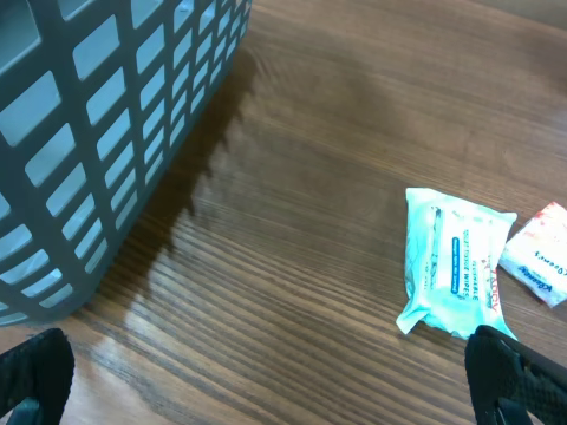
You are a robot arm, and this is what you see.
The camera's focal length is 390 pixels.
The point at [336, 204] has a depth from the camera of 32.3 centimetres.
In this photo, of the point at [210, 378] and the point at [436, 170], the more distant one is the point at [436, 170].
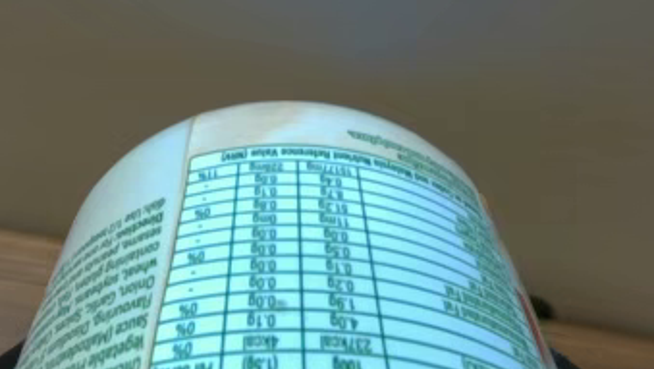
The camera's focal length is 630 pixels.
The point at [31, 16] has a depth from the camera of 24.7 centimetres.
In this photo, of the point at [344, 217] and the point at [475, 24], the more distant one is the point at [475, 24].
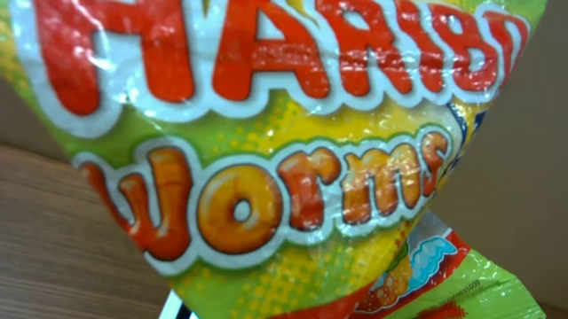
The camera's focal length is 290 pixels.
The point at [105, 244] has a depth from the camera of 21.8 centimetres.
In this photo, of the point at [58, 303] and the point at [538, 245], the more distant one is the point at [538, 245].
